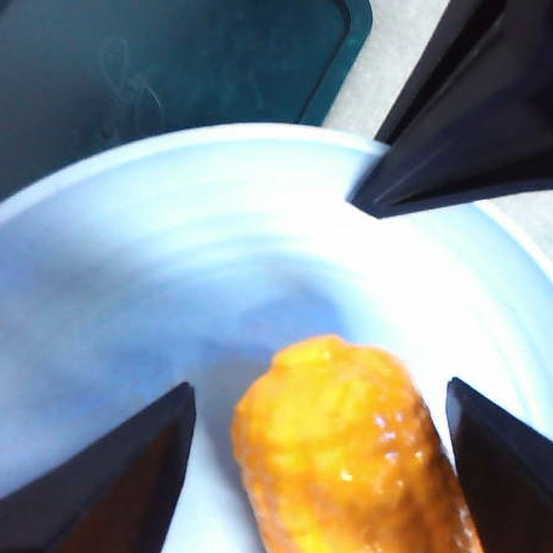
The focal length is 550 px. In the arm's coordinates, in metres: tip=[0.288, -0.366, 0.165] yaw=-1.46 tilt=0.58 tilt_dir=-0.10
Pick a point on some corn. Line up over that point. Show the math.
Corn: at (344, 468)
Where the gripper would land: (326, 395)
Error right in the image: about 0.001 m
Error up in the image: about -0.013 m
Image right, in the arm's axes = (cos(yaw), sin(yaw)) = (cos(-1.46), sin(-1.46)) = (0.111, -0.994)
Image up, in the arm's axes = (-sin(yaw), cos(yaw)) = (0.994, 0.111)
Move = error right * image right + error up * image up = 0.001 * (0.111, -0.994) + (-0.013) * (0.994, 0.111) = (-0.013, -0.002) m
New position = tip + move = (0.288, -0.366) + (-0.013, -0.002) = (0.275, -0.368) m
Distance to move = sqrt((-0.013)^2 + (-0.002)^2) = 0.013 m
Lined up before the move (within 0.02 m)? 0.013 < 0.02, so yes
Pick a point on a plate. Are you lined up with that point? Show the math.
Plate: at (109, 323)
Where the gripper would land: (326, 395)
Error right in the image: about -0.055 m
Error up in the image: about 0.018 m
Image right, in the arm's axes = (cos(yaw), sin(yaw)) = (cos(-1.46), sin(-1.46)) = (0.111, -0.994)
Image up, in the arm's axes = (-sin(yaw), cos(yaw)) = (0.994, 0.111)
Move = error right * image right + error up * image up = -0.055 * (0.111, -0.994) + 0.018 * (0.994, 0.111) = (0.012, 0.057) m
New position = tip + move = (0.288, -0.366) + (0.012, 0.057) = (0.300, -0.309) m
Distance to move = sqrt(0.012^2 + 0.057^2) = 0.058 m
Lined up (within 0.02 m)? 0.058 >= 0.02, so no
